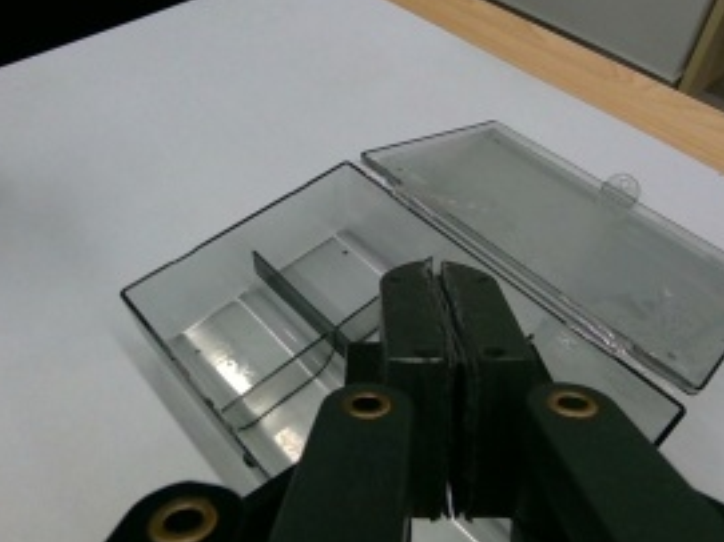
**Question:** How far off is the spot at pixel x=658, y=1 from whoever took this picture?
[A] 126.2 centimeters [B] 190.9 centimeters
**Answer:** A

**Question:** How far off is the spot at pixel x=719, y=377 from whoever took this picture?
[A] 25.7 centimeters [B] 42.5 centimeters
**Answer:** A

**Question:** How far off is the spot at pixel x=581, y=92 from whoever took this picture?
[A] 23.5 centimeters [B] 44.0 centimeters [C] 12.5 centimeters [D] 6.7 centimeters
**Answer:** B

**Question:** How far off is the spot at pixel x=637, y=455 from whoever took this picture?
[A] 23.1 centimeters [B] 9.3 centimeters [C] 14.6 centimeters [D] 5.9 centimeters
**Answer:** D

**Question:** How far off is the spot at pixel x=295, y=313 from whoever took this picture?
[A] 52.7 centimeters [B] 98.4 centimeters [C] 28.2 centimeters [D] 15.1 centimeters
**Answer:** C

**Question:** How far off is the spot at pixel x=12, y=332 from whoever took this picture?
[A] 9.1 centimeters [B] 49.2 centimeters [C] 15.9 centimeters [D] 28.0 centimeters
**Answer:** D

